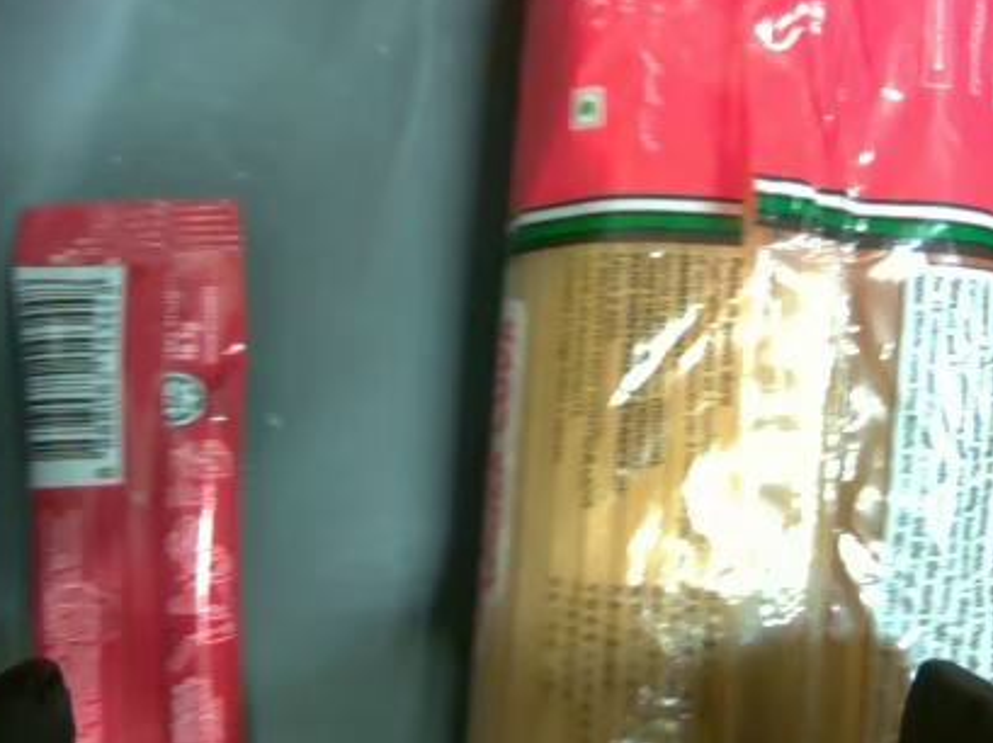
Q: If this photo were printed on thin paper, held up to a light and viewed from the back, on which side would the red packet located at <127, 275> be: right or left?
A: right
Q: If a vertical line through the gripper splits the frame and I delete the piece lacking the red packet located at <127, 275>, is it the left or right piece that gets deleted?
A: right
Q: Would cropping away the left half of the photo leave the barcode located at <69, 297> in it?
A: no
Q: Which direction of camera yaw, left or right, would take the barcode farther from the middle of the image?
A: right
